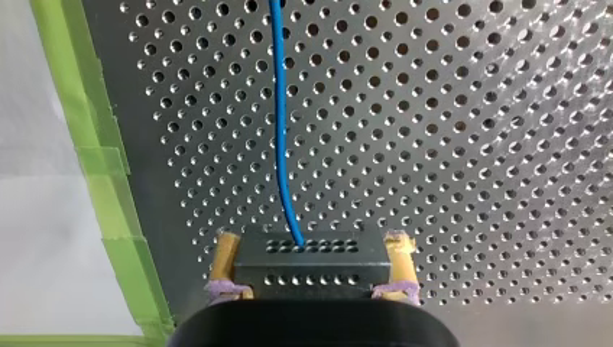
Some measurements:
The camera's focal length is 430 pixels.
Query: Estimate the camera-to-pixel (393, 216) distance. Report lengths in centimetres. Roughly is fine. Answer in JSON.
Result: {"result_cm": 37}
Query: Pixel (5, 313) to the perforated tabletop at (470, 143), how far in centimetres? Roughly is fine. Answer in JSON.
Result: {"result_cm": 48}
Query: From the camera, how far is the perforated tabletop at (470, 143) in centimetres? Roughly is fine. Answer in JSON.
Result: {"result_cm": 33}
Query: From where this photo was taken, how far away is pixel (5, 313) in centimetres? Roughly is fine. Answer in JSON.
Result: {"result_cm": 45}
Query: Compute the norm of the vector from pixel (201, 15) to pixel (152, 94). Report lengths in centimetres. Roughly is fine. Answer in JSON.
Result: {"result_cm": 7}
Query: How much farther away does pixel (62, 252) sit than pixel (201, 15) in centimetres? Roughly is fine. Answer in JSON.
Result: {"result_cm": 12}
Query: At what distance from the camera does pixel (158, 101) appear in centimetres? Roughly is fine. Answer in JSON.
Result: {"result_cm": 34}
